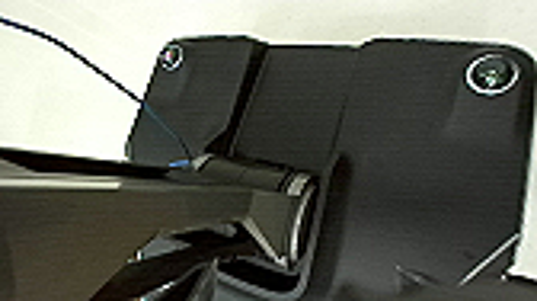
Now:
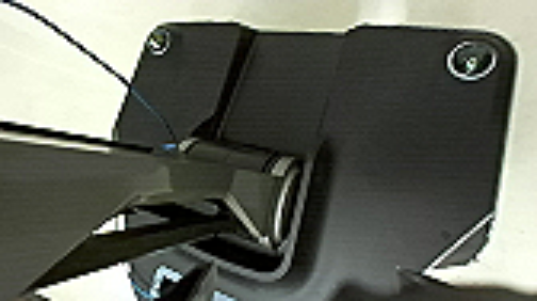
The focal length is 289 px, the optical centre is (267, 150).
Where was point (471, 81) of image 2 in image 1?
[492, 96]
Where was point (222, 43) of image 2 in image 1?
[234, 57]
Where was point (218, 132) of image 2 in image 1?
[231, 148]
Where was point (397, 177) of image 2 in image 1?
[417, 196]
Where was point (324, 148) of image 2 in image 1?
[340, 164]
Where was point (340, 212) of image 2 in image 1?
[357, 232]
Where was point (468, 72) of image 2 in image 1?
[489, 86]
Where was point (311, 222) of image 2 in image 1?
[328, 242]
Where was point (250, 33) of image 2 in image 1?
[261, 46]
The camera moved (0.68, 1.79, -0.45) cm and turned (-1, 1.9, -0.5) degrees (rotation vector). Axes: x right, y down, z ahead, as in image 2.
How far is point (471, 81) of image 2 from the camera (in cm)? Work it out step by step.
In image 1: (492, 96)
Lens distortion: small
Corrected for the turn = (492, 96) rotated by (1, -1.9, 0.5) degrees = (478, 94)
Shift in y = 94 - 81 = 13 px
Pixels from centre = 94 - 150 = -56 px
Depth = (focal length * move down - pixels from centre * move ahead) / shift = (289 * 1.79 - (-56) * (-0.45)) / 13 = (517.31 - 25.2) / 13 = 492.11 / 13 = 37.9 cm
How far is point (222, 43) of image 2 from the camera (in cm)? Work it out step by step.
In image 1: (234, 57)
Lens distortion: small
Corrected for the turn = (234, 57) rotated by (1, -1.9, 0.5) degrees = (225, 51)
Shift in y = 51 - 43 = 8 px, too small to triangulate
Depth by eye: about 53.6 cm
